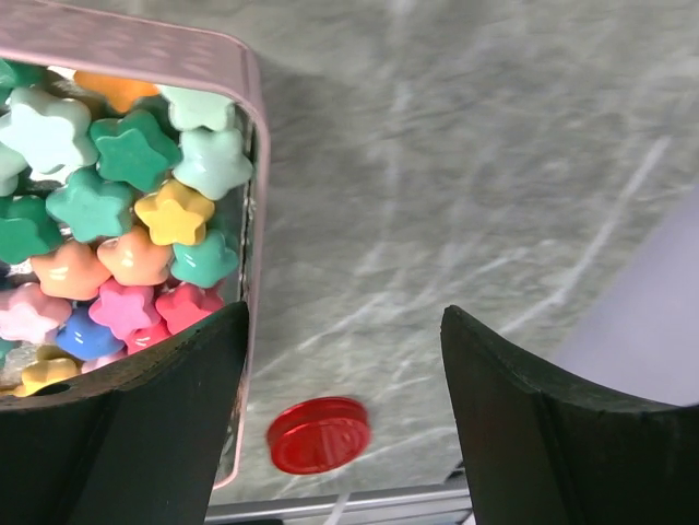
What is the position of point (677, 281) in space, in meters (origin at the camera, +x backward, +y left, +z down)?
(-0.256, -0.193, 0.013)

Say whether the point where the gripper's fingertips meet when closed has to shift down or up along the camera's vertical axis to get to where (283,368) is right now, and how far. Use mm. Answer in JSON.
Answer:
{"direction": "down", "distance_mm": 38}

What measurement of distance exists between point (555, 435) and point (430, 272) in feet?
0.49

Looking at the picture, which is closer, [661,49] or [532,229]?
[661,49]

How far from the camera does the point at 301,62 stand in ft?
0.44

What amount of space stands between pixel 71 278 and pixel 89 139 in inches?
1.94

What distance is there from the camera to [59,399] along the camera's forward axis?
0.07 meters

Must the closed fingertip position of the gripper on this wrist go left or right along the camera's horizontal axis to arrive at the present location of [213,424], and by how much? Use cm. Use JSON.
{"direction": "left", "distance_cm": 3.3}

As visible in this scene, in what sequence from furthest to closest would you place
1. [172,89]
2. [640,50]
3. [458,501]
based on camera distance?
[458,501] → [640,50] → [172,89]

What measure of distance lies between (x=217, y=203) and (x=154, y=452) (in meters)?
0.09

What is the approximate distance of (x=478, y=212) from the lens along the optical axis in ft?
0.63

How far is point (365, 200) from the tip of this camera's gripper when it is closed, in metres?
0.05

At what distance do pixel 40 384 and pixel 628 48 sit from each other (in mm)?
258

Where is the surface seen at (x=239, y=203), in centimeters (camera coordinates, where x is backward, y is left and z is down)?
(-15.3, 4.2, -2.0)

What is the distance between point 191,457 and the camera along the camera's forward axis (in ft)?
0.33

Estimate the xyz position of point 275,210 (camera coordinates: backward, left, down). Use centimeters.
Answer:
(-16.5, 3.2, -1.9)

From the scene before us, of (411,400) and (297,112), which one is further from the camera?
(411,400)

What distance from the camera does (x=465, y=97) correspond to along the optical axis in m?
0.16

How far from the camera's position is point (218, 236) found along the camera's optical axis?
147 millimetres

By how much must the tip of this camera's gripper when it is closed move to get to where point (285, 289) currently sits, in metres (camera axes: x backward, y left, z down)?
(-0.042, 0.027, -0.006)

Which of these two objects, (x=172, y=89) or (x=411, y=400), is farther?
(x=411, y=400)

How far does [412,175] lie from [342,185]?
0.03 m

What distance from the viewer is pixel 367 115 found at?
15.1 cm

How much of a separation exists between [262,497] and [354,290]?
0.651ft

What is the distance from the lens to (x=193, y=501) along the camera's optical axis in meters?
0.10

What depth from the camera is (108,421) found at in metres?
0.07

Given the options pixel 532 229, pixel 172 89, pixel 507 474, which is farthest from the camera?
pixel 532 229
